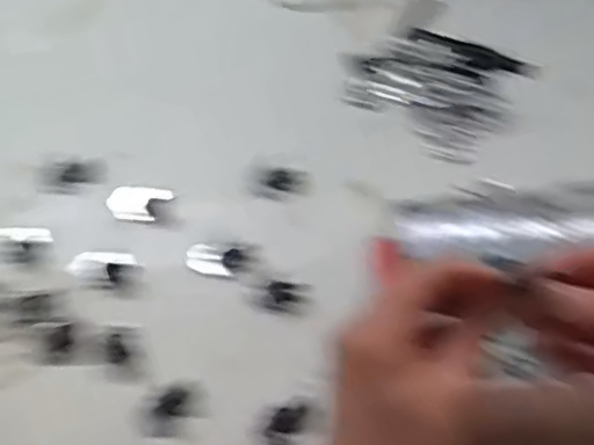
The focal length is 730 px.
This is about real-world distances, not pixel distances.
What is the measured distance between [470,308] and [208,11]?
392 millimetres

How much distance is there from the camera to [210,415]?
1.475 feet

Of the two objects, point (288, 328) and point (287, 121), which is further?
point (287, 121)

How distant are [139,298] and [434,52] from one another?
1.000 feet

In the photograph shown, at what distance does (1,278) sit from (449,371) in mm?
309

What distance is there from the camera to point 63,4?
0.638m

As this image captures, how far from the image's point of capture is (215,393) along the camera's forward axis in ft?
1.494

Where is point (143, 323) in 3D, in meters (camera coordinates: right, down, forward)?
(-0.099, 0.063, 0.481)

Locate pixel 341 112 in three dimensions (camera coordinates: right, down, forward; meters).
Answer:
(0.035, -0.086, 0.565)

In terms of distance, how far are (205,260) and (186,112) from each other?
13.5 centimetres

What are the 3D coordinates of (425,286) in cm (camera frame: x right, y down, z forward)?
(6.0, 2.9, 35.3)

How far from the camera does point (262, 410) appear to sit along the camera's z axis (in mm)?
449

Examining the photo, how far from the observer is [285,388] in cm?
45.2

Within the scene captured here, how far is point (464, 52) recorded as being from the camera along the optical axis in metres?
0.593

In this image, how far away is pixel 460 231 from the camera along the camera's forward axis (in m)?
0.481

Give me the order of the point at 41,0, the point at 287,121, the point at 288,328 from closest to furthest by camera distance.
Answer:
the point at 288,328 < the point at 287,121 < the point at 41,0

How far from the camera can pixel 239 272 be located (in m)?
0.500

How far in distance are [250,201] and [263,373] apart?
0.131 metres

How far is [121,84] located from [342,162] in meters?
0.198

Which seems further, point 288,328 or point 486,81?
point 486,81

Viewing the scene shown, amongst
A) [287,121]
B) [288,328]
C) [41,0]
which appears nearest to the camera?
[288,328]

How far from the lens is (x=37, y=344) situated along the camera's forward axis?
473mm

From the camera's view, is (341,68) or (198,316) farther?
(341,68)
